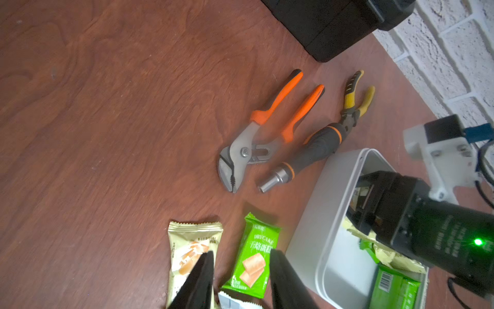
If a spotlight sweeping sideways lit the pale packet at 187,246 first and then the black screwdriver handle at 316,149, which way was it moving, right or left?
1: right
2: left
1
Would the black screwdriver handle at 316,149 have to move leftward in the image to sit directly above or below the pale packet at 187,246?
1: yes
2: no
1
